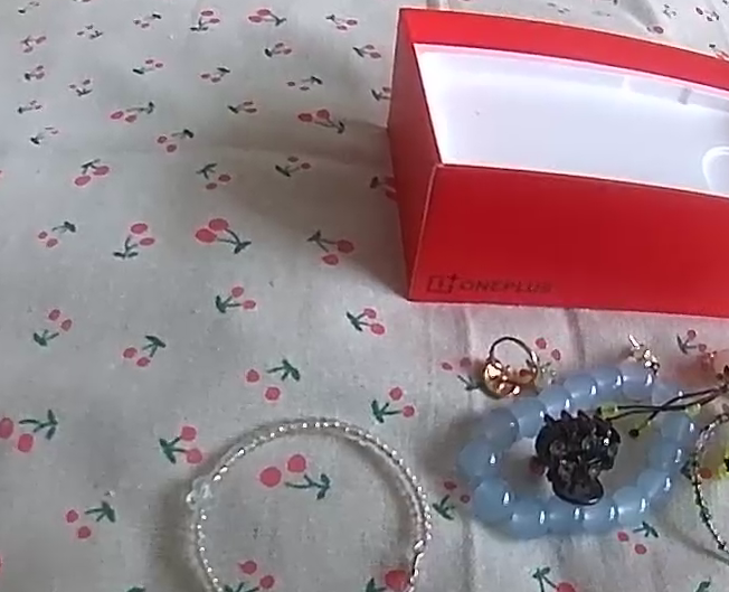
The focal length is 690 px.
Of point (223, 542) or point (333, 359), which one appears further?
point (333, 359)

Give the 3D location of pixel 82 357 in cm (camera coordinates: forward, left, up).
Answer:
(19.5, 8.5, -1.7)

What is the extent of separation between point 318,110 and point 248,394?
13.3 cm

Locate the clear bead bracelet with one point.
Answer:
[306, 548]

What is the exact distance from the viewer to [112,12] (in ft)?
1.046

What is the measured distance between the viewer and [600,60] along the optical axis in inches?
9.87

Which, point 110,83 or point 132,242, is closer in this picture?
point 132,242

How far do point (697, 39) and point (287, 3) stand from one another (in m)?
0.235

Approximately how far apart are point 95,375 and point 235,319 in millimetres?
45

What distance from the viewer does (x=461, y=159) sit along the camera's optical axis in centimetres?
21.5

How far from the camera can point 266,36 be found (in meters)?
0.307

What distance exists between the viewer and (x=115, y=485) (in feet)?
0.564

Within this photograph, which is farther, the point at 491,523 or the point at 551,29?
the point at 551,29

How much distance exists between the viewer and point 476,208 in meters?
0.191

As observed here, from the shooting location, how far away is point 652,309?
0.228 meters

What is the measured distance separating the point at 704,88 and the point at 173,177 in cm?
21.4

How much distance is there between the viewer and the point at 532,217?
7.63 inches

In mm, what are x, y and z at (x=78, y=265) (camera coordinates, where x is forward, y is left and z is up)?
(215, 94, 13)
